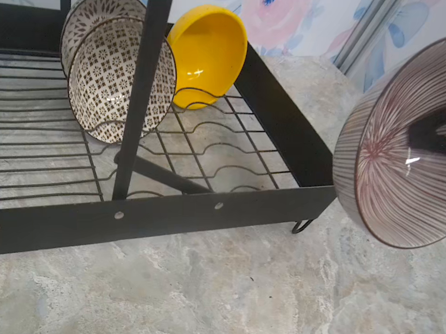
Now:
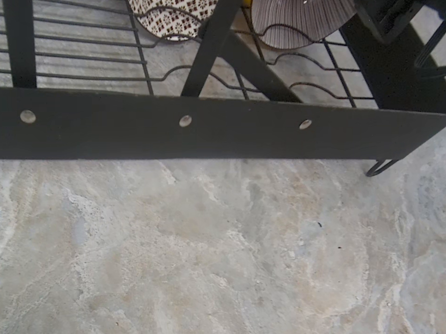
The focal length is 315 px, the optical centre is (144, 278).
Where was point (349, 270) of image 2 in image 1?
[280, 316]
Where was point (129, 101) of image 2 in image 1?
[71, 208]
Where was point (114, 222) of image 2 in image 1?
[72, 296]
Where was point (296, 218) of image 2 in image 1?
[230, 276]
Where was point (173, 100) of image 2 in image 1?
[106, 203]
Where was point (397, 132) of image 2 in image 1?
[299, 201]
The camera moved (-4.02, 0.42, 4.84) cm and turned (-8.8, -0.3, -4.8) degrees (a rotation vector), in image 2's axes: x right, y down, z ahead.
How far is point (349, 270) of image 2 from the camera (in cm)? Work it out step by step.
In image 1: (280, 316)
Lens distortion: small
With the camera's turn undone = (280, 316) rotated by (8.8, 0.3, 4.8) degrees = (279, 279)
Parallax in x = 279 - 349 = -70 px
Pixels from centre = 279 - 144 = 135 px
Depth = (focal length * move right - pixels from centre * move ahead) / parallax = (315 * (-4.02) - 135 * 4.84) / (-70) = (-1266.3 - 653.4) / (-70) = -1919.7 / (-70) = 27.4 cm
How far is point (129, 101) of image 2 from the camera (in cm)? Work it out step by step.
In image 1: (71, 208)
Lens distortion: small, but non-square pixels can throw off triangulation
Depth by eye ≈ 18.0 cm
